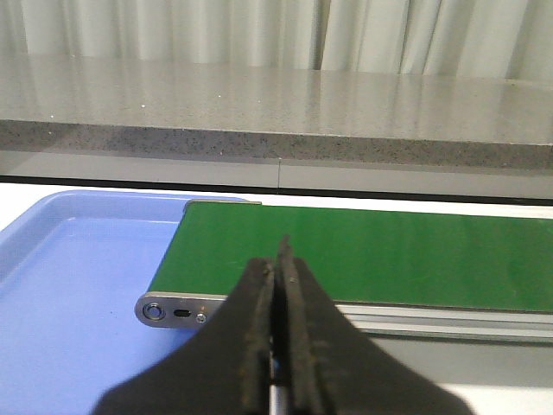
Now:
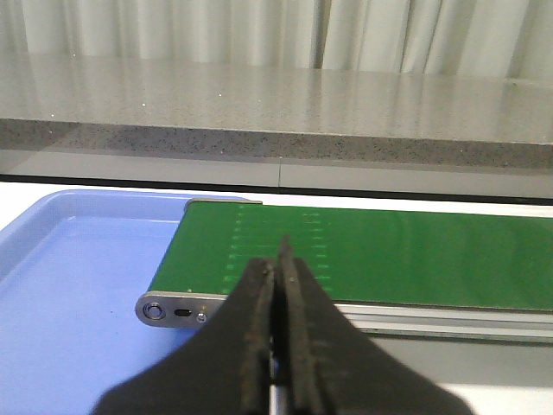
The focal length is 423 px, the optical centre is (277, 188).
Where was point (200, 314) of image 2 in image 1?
[200, 314]
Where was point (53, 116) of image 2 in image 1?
[52, 117]
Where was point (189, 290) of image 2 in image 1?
[189, 291]
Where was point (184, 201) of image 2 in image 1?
[183, 202]
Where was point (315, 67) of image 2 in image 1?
[315, 68]
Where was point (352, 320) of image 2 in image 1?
[352, 320]
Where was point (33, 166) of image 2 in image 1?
[32, 167]
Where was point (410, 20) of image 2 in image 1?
[409, 21]
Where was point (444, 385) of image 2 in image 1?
[442, 385]
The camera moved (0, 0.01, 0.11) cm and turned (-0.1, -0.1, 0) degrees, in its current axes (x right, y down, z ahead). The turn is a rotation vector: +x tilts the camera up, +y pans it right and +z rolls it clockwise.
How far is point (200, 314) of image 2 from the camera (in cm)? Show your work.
In image 1: (200, 314)
Lens distortion: small
With the camera's turn undone = (200, 314) rotated by (0.1, 0.1, 0) degrees = (201, 313)
Disparity in x = 201 - 200 = 1 px, too small to triangulate
Depth by eye ≈ 29.8 cm
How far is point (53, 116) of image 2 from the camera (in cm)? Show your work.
In image 1: (52, 117)
Lens distortion: small
With the camera's turn undone = (52, 117) rotated by (0.1, 0.1, 0) degrees = (53, 116)
Disparity in x = 53 - 53 = 0 px, too small to triangulate
Depth by eye ≈ 58.9 cm
